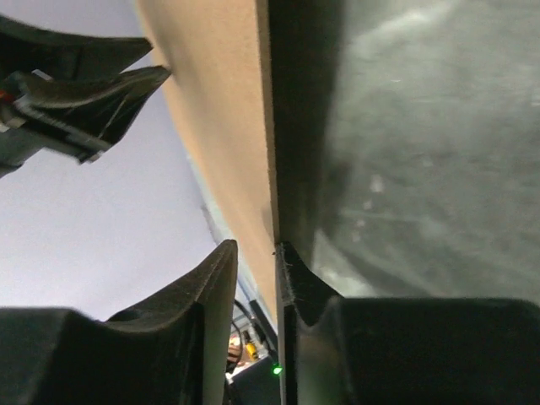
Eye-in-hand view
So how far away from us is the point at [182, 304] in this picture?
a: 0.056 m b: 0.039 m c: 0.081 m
c
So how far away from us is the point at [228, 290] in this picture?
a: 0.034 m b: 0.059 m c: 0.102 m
c
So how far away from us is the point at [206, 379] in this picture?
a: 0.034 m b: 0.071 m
b
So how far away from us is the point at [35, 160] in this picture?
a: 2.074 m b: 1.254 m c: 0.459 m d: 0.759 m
c
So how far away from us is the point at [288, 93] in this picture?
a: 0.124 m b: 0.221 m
a
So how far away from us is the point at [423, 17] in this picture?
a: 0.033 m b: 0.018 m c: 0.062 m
c
